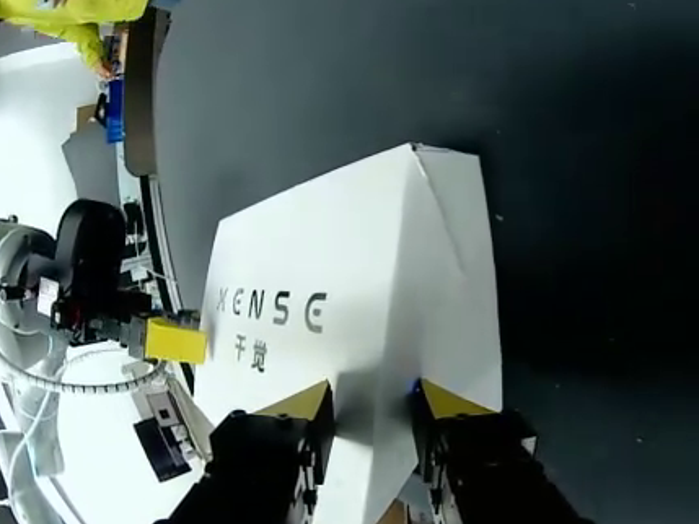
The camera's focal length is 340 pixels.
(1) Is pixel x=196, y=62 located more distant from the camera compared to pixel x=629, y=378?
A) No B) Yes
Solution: B
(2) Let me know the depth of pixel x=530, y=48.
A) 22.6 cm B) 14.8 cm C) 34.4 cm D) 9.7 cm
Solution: D
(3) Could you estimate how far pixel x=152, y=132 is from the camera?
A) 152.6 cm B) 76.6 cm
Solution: A
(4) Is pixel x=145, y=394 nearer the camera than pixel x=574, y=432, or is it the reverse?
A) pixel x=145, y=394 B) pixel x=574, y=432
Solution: B
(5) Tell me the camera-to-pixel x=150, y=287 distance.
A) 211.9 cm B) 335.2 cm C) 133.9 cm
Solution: C
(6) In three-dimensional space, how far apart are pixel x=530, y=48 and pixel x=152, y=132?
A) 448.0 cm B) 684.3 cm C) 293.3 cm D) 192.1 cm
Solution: D
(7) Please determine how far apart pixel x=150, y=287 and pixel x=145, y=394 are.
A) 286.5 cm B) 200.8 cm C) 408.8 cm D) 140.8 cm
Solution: B
